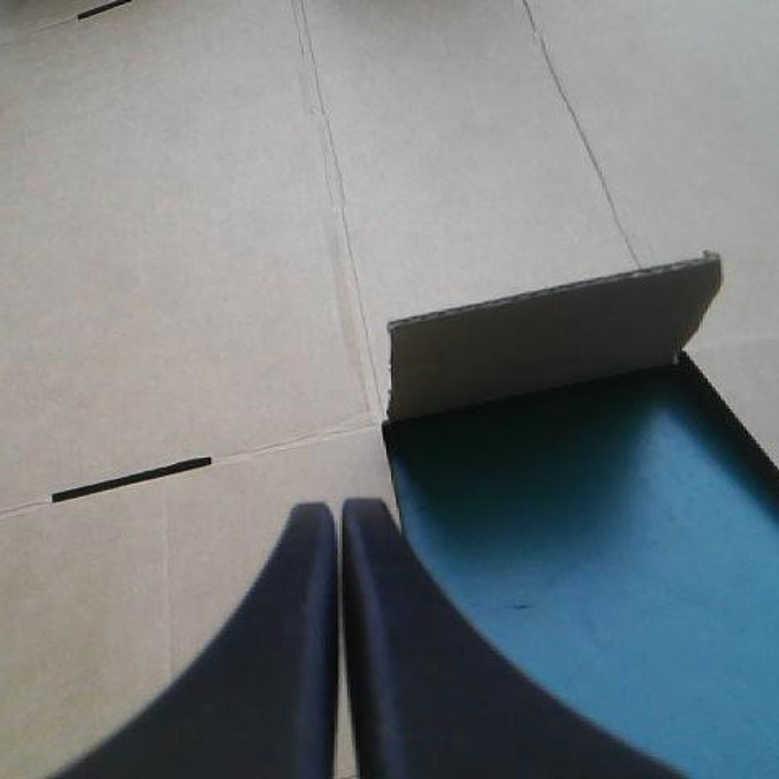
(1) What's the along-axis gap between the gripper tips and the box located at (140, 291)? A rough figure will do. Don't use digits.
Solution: two hundred twenty millimetres
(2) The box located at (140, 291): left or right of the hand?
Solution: left
